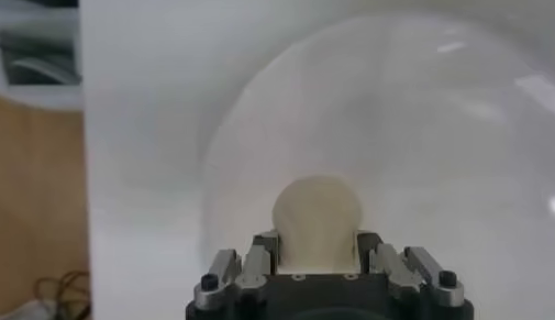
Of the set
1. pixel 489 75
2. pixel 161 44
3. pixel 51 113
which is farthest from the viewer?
pixel 51 113

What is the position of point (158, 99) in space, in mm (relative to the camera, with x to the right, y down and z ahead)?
(-96, -49, 299)

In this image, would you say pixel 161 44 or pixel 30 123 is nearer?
pixel 161 44

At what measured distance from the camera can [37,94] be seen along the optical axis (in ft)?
2.782

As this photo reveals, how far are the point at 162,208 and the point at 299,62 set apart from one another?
0.537 ft

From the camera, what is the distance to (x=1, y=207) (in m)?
1.106

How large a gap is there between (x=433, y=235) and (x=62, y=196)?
1100 millimetres

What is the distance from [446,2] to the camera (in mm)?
274

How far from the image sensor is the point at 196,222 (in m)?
0.306

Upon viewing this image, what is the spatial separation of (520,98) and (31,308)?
4.242 ft

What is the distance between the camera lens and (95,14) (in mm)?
298

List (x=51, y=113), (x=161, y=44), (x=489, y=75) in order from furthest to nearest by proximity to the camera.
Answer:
(x=51, y=113) > (x=161, y=44) > (x=489, y=75)

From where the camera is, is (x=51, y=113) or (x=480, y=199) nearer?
(x=480, y=199)

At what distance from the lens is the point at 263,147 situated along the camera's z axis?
11.06 inches

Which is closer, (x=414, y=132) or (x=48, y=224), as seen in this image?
(x=414, y=132)

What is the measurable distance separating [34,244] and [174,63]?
1.081m

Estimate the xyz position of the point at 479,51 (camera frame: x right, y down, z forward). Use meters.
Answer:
(0.148, -0.080, 0.254)

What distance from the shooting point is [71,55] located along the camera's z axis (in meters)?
0.862

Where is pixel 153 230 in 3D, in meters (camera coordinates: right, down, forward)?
(-0.103, 0.059, 0.309)

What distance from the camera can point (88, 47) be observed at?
30.0 cm

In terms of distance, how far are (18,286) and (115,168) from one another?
110.0 cm

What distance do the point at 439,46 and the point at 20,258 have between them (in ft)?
4.216

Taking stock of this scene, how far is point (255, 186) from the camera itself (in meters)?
0.287
